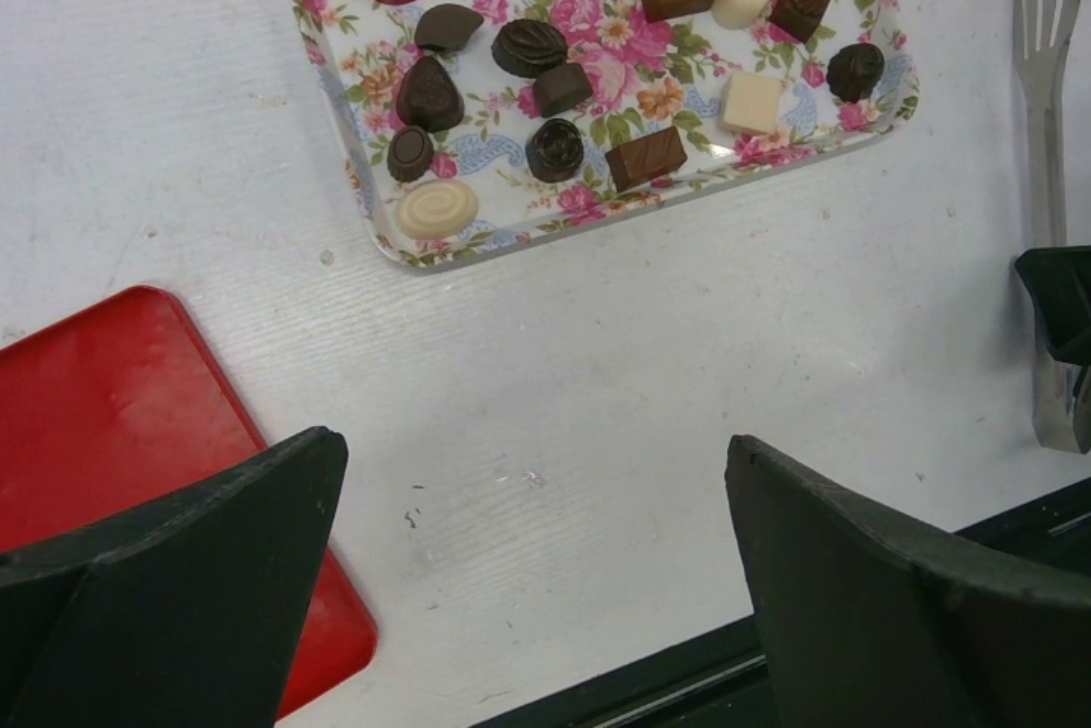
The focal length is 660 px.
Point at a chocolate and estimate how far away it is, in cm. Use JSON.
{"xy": [555, 147], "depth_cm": 30.8}
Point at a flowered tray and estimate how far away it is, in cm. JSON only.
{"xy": [658, 64], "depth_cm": 33.1}
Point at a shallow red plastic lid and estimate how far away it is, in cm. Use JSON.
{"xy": [96, 416], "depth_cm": 28.8}
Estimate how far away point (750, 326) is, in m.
0.347
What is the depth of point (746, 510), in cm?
13.4
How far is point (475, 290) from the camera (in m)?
0.320
